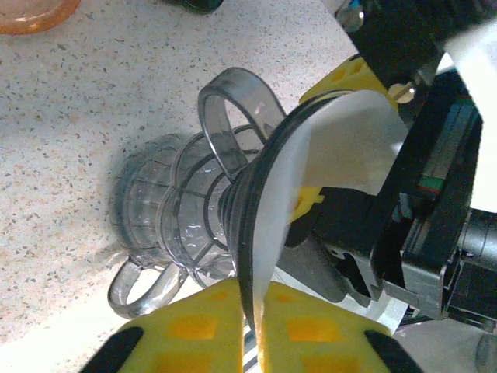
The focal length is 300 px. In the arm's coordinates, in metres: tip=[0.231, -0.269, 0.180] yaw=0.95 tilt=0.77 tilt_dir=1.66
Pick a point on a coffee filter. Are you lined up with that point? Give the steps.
Coffee filter: at (342, 143)
Spot straight below the gripper: (160, 249)
Offset right in the image ≈ 0.030 m
Offset up in the image ≈ 0.049 m
Image right, in the arm's axes = (cos(yaw), sin(yaw)) = (cos(0.95), sin(0.95)) = (0.582, 0.813)
Image up, in the arm's axes = (-sin(yaw), cos(yaw)) = (-0.813, 0.582)
Move = offset right · image right + offset up · image up = 0.030 · (0.582, 0.813) + 0.049 · (-0.813, 0.582) = (-0.022, 0.053) m
New position = tip + move = (0.231, -0.269) + (-0.022, 0.053) = (0.209, -0.216) m
Distance to move = √((-0.022)² + 0.053²) = 0.057 m
Lined up (within 0.02 m)? 0.057 ≥ 0.02, so no
